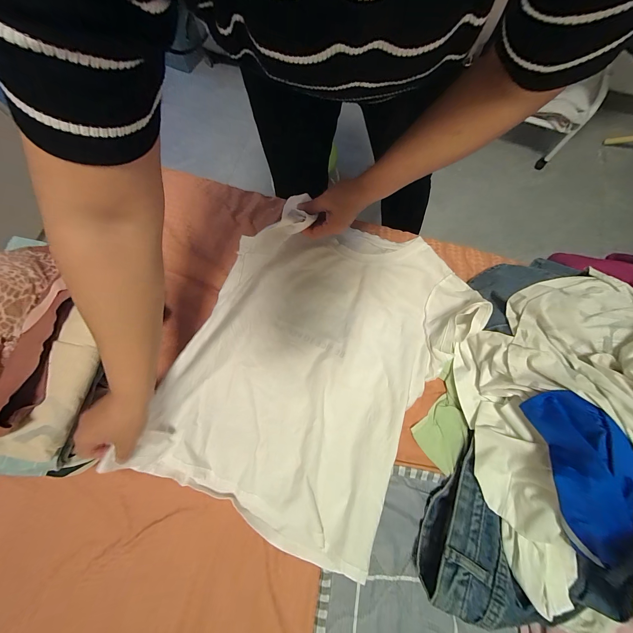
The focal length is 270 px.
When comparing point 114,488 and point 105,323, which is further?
point 114,488

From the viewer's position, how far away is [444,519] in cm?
42.1

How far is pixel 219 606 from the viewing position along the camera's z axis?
41.5 cm

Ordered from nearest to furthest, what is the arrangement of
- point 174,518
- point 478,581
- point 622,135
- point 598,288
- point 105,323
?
point 105,323, point 478,581, point 598,288, point 174,518, point 622,135

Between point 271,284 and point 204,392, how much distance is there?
0.740ft

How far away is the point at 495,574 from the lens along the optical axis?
33.8cm

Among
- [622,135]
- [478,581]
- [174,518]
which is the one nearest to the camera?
[478,581]

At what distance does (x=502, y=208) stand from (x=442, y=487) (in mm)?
1341

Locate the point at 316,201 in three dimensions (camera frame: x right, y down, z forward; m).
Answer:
(0.000, -0.181, 0.425)

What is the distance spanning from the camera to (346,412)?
1.514 feet

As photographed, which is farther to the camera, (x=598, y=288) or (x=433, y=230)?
(x=433, y=230)

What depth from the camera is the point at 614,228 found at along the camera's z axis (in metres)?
1.231

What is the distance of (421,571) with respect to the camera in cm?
39.0

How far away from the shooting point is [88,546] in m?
0.428

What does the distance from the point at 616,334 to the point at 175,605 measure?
740 millimetres

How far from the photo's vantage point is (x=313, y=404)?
45.9 centimetres

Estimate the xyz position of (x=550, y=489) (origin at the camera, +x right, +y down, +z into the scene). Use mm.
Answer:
(288, 212, 332)

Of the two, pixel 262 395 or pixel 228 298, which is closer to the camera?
pixel 228 298

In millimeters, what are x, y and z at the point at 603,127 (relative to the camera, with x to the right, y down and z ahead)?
(1350, -890, 1272)

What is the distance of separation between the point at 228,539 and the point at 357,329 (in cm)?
39.8

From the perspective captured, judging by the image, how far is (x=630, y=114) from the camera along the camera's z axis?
4.011 ft

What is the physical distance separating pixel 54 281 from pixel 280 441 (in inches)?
15.82

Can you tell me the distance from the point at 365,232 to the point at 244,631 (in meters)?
0.690
